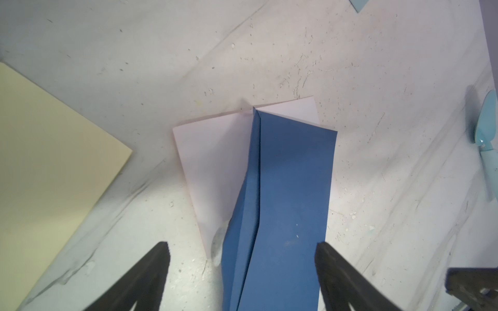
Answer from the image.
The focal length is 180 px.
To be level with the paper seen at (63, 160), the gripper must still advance 6 cm.
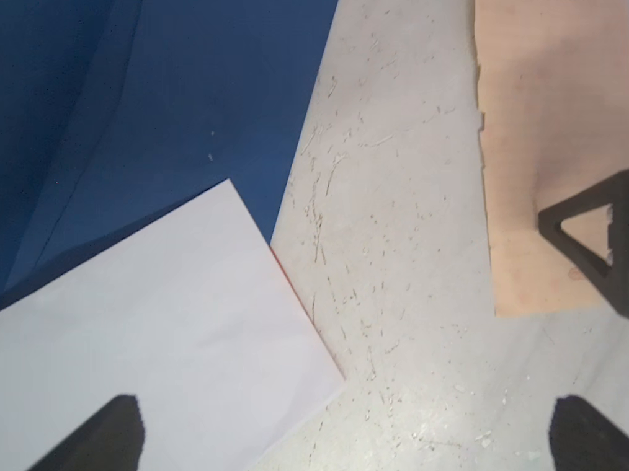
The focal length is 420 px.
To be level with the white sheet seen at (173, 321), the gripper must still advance 10 cm.
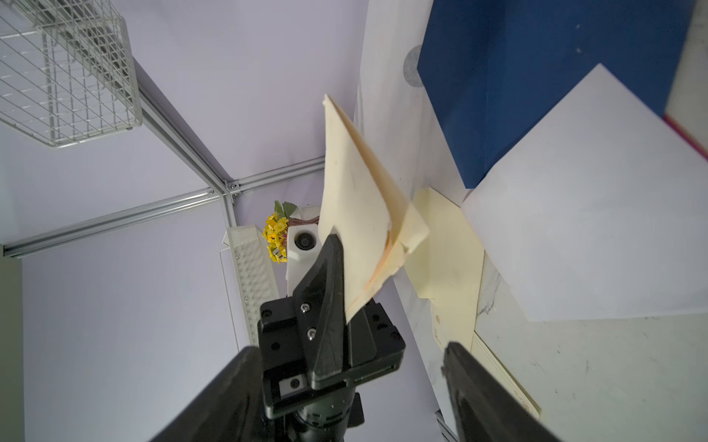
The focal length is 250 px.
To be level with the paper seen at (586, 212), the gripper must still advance 9 cm.
